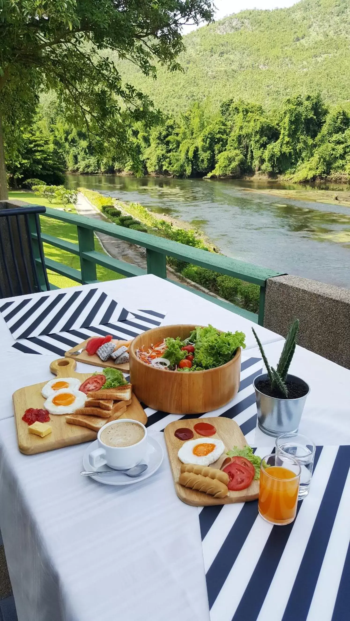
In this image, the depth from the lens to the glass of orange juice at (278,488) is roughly 84.6 centimeters.
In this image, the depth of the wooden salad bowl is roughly 110.1 centimeters.
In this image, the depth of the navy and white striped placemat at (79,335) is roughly 155.2 centimeters.
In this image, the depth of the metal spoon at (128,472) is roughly 95.2 centimeters.
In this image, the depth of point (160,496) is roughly 91.3 centimeters.
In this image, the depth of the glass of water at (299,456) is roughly 93.6 centimeters.
